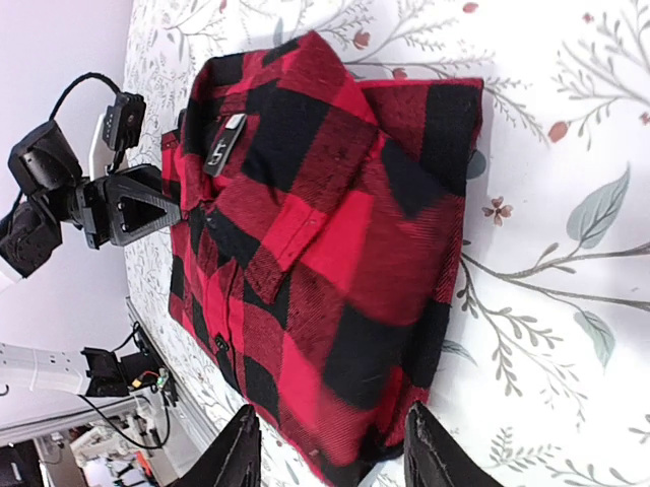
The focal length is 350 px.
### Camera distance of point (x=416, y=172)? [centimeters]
11.5 cm or so.

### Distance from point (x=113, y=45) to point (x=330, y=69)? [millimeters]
Estimated: 691 mm.

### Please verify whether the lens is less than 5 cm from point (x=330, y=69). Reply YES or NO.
NO

